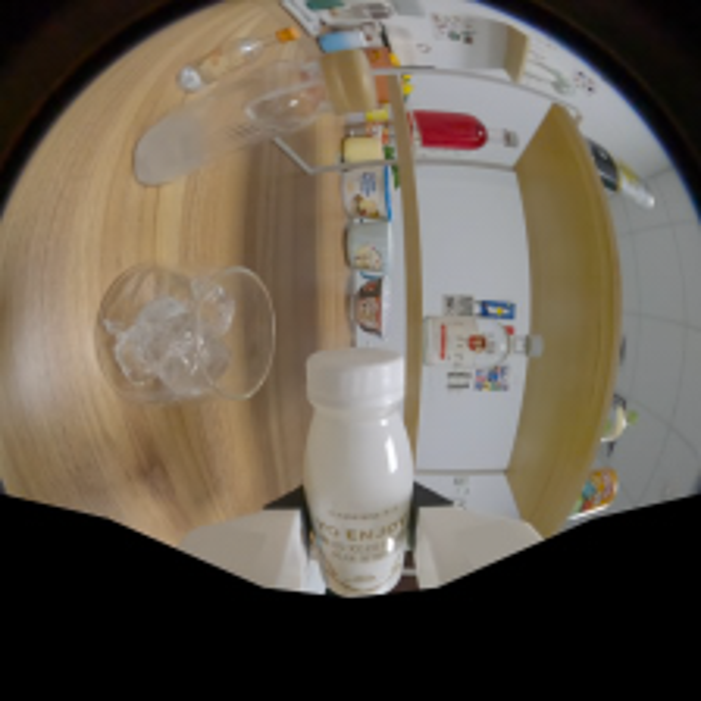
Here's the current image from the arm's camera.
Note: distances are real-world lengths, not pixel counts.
Pixel (292, 461) lies at a distance from pixel (420, 458) of about 205.9 cm.
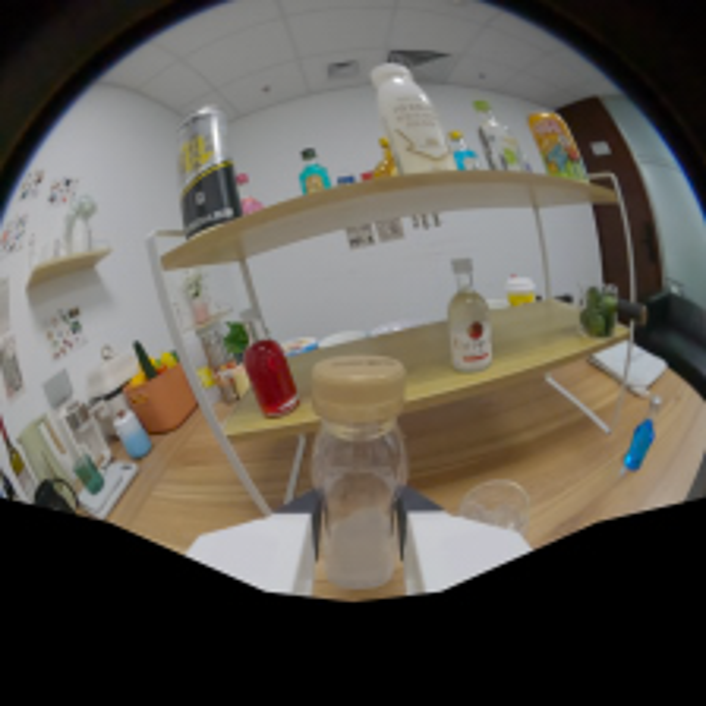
Pixel (263, 184) lies at a distance from pixel (417, 253) of about 129.7 cm.
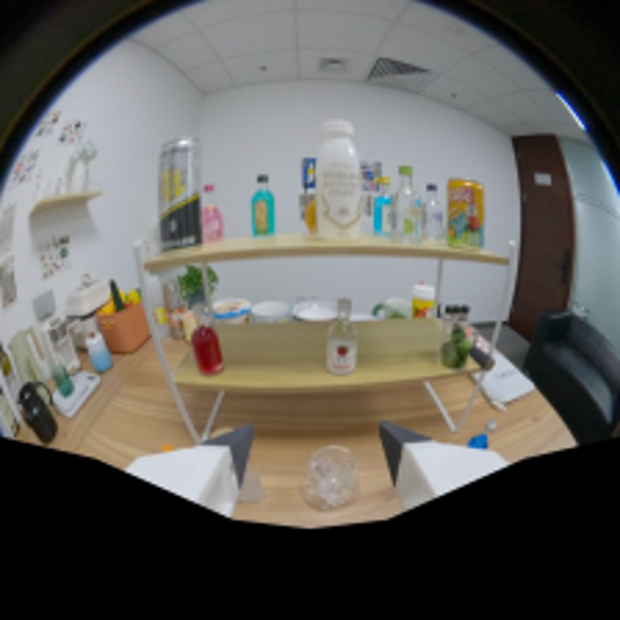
Pixel (352, 339) lies at a distance from pixel (394, 447) of about 20.0 cm.
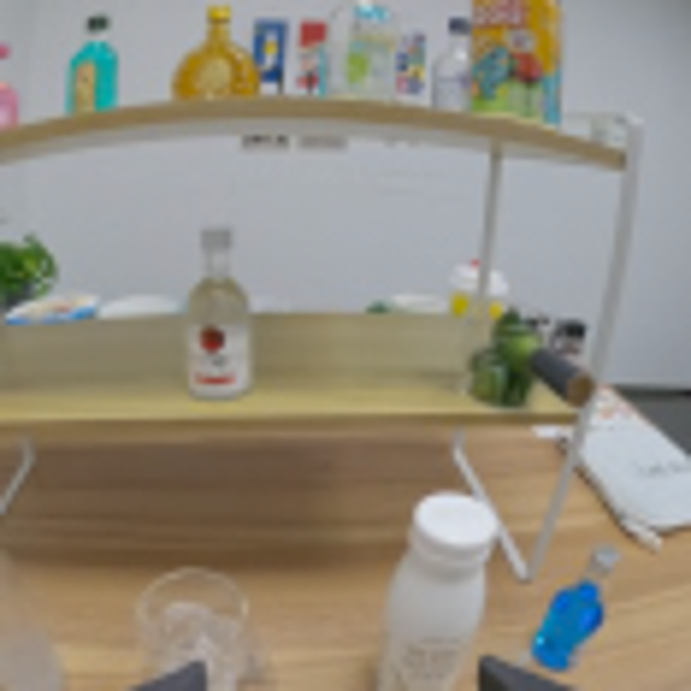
Pixel (227, 587) lies at a distance from pixel (357, 26) of about 31.9 cm.
